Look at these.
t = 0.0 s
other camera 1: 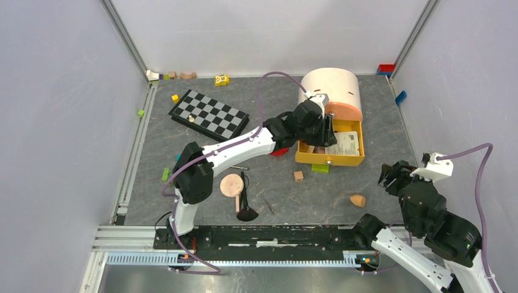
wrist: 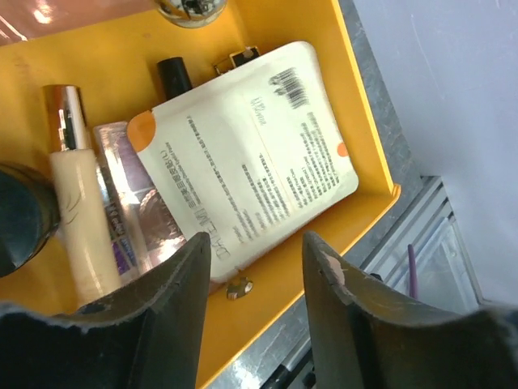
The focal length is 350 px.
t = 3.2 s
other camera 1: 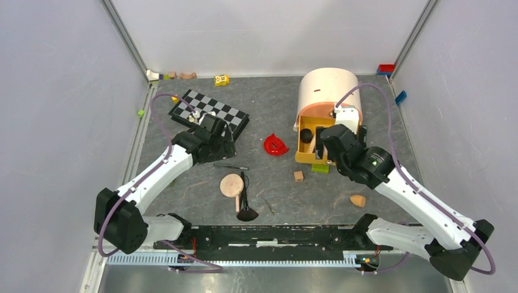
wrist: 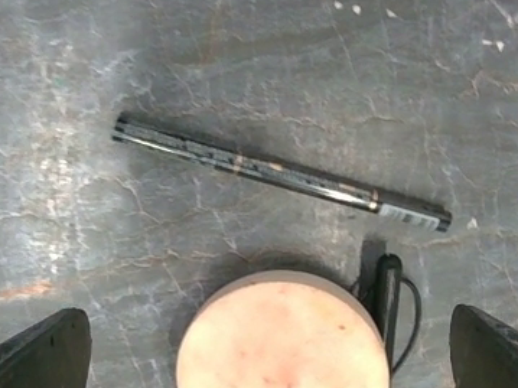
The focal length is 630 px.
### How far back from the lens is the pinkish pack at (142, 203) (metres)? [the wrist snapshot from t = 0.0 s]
It's about 0.18 meters away.

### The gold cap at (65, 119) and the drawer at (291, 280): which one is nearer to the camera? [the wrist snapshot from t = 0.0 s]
Closer: the gold cap

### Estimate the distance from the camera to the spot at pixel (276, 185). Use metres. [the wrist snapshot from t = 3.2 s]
I'd say 0.25 meters.

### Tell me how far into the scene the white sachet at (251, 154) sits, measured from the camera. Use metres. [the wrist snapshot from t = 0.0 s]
Somewhere near 0.20 meters.

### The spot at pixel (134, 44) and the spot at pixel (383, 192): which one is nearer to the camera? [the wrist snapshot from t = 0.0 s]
Looks like the spot at pixel (134, 44).

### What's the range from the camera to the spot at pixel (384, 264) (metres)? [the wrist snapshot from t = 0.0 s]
About 0.48 meters from the camera.

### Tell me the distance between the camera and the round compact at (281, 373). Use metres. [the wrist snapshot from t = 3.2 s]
It's about 0.25 meters away.

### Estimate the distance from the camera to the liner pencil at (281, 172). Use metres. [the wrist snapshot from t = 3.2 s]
About 0.24 meters.

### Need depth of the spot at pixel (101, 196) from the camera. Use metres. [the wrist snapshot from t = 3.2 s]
0.25 meters or so.

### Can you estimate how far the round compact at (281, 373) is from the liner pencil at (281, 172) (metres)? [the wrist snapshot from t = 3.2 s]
Close to 0.08 meters.

